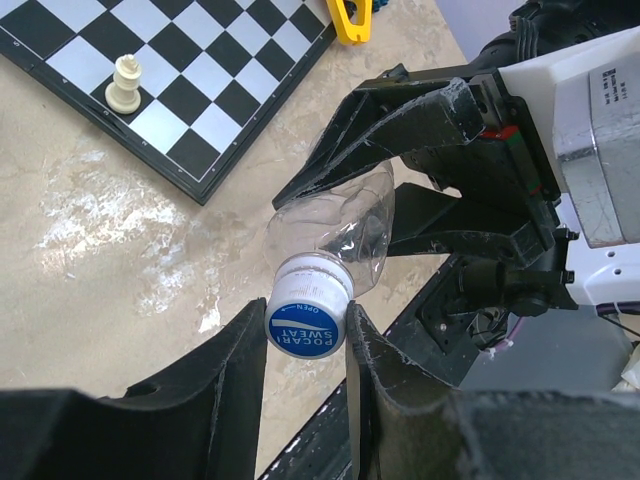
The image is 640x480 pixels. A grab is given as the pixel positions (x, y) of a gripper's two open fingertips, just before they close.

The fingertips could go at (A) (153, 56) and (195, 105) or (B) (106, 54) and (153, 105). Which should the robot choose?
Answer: B

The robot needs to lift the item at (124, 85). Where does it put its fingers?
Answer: [[82, 72], [164, 95]]

